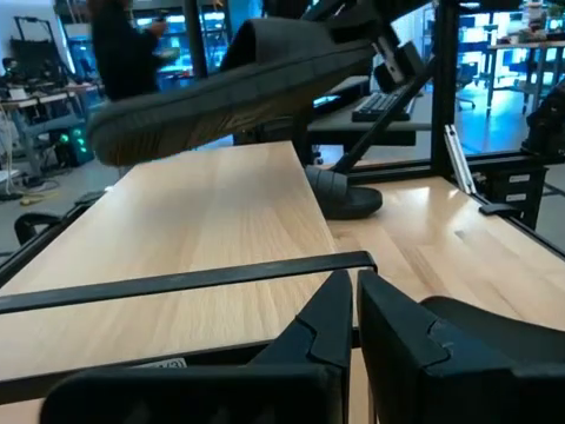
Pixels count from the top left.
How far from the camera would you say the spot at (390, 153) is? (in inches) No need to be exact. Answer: I'd estimate 38in.
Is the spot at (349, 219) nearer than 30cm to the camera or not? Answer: no
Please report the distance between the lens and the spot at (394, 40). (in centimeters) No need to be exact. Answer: Somewhere near 36cm.
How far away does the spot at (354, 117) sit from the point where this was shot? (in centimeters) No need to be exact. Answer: Roughly 105cm.
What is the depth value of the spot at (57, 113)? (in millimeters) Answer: Its depth is about 4396mm.
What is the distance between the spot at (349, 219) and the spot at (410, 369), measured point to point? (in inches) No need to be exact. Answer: I get 22in.
